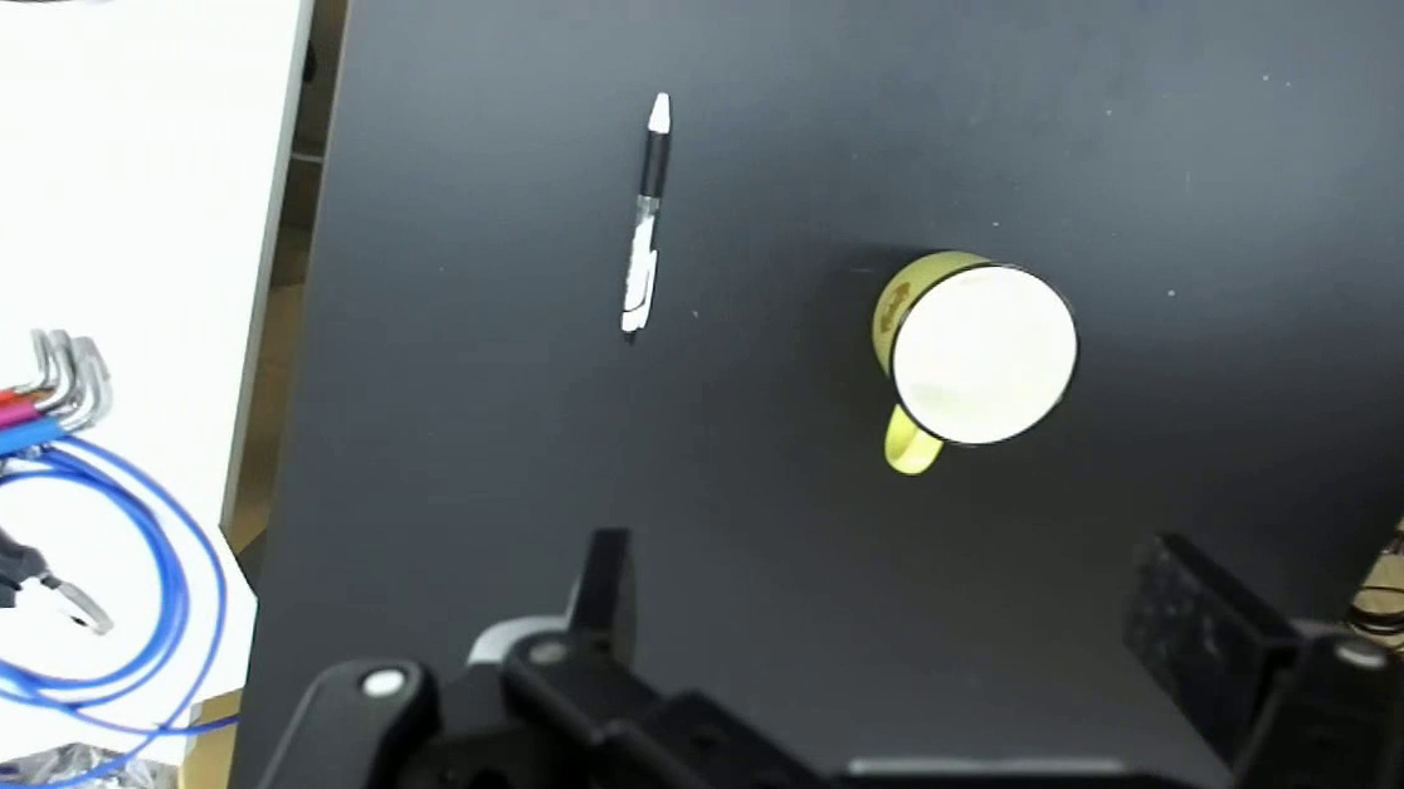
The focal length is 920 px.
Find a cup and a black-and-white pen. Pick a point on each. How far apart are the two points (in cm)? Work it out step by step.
Cup: at (975, 335), depth ≈ 46.0 cm
Black-and-white pen: at (656, 155), depth ≈ 50.2 cm
Difference in the image plane ≈ 19.2 cm
Depth difference = 50.2 − 46.0 = 4.2 cm
Total distance = √(difference in the image plane² + depth difference²) = √(19.2² + 4.2²) = 19.7 cm
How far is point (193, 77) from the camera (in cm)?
51.4
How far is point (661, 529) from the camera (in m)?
0.593
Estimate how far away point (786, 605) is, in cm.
61.4
